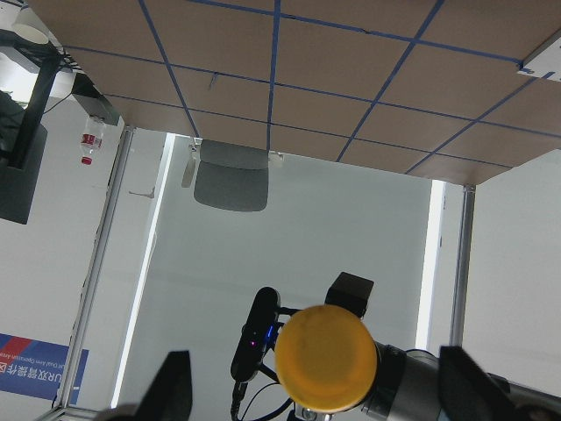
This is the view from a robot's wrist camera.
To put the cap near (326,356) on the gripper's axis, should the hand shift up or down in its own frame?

down

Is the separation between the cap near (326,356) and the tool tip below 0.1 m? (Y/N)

Y

